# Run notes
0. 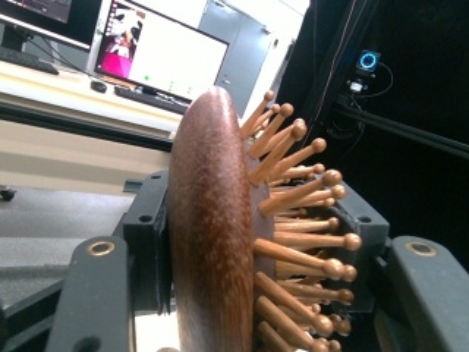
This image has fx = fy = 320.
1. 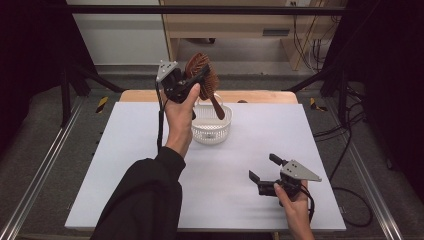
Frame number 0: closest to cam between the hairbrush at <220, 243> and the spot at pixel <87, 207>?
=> the hairbrush at <220, 243>
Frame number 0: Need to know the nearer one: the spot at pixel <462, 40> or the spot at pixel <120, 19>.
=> the spot at pixel <462, 40>
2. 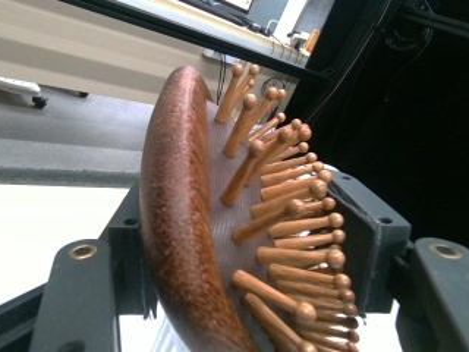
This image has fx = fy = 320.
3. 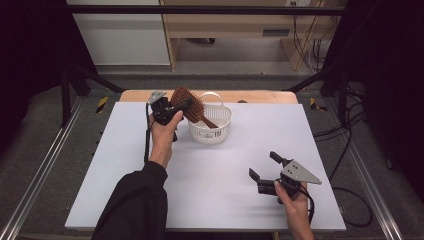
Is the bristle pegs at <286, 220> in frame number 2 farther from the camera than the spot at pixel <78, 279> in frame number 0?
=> yes
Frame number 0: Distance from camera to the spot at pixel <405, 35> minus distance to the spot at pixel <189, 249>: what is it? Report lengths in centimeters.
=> 120.2 cm
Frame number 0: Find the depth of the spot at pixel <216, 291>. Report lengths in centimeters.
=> 6.8 cm
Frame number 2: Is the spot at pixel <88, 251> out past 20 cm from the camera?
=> no
